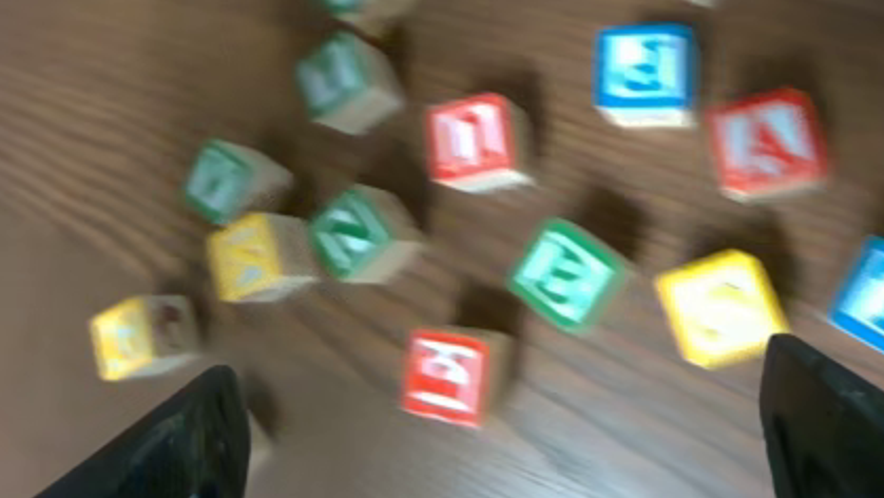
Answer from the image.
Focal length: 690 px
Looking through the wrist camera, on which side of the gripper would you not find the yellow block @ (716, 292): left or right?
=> Left.
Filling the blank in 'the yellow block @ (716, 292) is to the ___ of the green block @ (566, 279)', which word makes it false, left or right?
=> Left.
